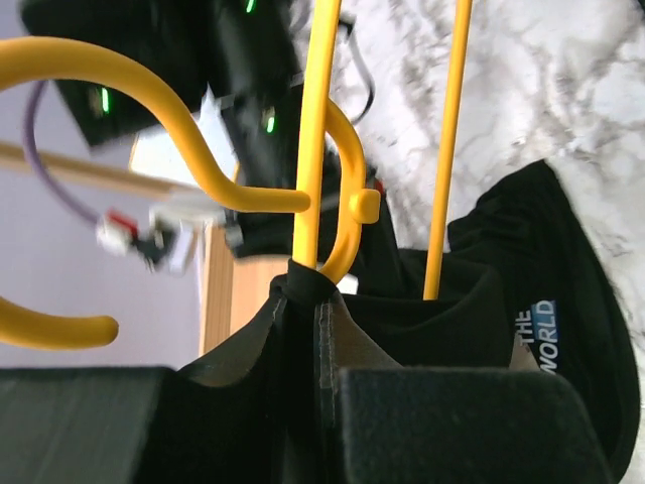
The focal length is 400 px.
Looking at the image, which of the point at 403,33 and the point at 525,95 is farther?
the point at 403,33

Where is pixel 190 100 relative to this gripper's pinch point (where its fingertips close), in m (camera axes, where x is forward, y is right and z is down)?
(0.047, -0.060, -0.092)

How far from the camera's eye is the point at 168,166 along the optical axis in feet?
2.298

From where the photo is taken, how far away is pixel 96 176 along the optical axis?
429mm

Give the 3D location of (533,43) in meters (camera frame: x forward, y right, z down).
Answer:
(0.378, 0.201, -0.197)

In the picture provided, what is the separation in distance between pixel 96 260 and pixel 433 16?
0.636 meters

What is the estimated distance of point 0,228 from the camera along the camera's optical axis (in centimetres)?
59.2

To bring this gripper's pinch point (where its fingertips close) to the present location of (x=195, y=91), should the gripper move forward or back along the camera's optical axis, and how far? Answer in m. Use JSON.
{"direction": "forward", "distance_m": 0.047}

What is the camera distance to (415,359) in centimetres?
16.4

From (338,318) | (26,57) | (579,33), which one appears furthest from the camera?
(579,33)

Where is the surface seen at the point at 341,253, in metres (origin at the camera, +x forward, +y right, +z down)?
(0.134, 0.005, 0.002)

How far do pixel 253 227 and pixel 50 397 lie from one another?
0.202 metres

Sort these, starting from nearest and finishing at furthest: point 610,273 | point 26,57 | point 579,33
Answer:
point 26,57
point 610,273
point 579,33

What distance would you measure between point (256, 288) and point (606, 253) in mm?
468

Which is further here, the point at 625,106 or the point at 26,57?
the point at 625,106

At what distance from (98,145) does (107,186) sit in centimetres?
30.3

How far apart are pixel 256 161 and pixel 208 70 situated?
54 millimetres

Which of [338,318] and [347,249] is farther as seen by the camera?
[347,249]

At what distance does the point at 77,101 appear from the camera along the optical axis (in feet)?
0.555

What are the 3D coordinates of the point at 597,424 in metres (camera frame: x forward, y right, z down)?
(0.296, 0.205, 0.134)

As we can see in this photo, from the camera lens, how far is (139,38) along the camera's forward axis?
0.585 feet

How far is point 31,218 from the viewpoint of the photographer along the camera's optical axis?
2.044ft

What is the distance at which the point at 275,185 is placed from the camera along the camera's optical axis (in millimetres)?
225

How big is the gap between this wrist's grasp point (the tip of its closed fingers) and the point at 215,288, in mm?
544

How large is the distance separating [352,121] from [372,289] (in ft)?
1.099

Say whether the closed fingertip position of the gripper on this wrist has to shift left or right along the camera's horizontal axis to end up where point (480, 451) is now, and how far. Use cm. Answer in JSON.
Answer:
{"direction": "right", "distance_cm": 1.9}

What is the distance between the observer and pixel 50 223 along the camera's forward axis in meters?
0.640
